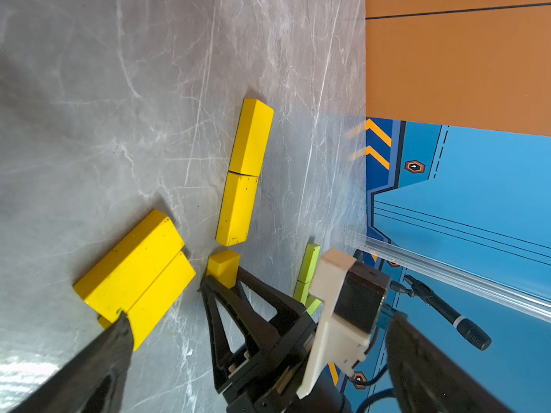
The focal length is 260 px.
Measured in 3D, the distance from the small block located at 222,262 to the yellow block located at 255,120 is 11.9 centimeters.
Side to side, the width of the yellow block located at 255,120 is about 2.9 centimeters.
